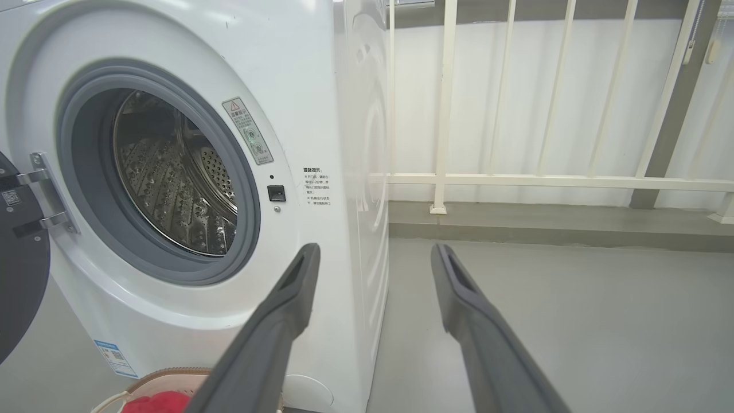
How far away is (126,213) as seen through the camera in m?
0.511

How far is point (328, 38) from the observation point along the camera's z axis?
0.885ft

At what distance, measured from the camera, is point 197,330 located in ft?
1.625

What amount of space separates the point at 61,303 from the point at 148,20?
1.150 meters

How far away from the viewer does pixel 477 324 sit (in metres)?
0.074

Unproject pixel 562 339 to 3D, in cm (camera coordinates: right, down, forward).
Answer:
(50.5, 28.2, 71.4)

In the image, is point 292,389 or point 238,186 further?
point 292,389

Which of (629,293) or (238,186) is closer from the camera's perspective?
(238,186)

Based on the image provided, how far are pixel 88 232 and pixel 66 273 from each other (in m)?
0.115

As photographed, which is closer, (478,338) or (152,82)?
(478,338)

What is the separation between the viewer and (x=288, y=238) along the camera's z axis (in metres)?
0.398

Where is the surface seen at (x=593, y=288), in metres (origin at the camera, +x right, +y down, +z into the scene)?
(0.727, 0.187, 0.885)

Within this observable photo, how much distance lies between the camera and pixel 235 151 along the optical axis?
1.164 feet

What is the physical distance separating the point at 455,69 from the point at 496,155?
0.398m

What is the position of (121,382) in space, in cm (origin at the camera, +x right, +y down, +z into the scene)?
(-59.5, 36.8, 65.9)

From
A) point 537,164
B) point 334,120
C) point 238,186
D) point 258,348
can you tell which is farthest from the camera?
point 537,164

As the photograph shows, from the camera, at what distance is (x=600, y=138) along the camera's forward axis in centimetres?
105.7

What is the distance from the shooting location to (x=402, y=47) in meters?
1.106

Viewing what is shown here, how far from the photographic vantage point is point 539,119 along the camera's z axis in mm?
1146

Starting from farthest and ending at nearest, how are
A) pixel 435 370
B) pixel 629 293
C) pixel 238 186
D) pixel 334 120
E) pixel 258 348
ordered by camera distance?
1. pixel 629 293
2. pixel 435 370
3. pixel 238 186
4. pixel 334 120
5. pixel 258 348

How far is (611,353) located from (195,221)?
3.550 ft

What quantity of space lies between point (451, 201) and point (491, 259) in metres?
0.412

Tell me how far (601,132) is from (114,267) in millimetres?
1524
